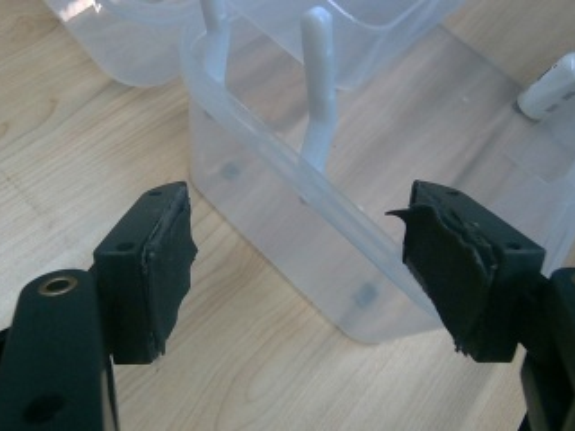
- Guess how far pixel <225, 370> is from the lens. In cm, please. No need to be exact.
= 21
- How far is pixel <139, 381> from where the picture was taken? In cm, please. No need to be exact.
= 20
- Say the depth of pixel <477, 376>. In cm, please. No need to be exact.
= 24
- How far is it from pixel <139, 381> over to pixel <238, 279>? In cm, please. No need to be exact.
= 8
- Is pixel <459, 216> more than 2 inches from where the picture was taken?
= yes
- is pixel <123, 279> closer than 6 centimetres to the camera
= no
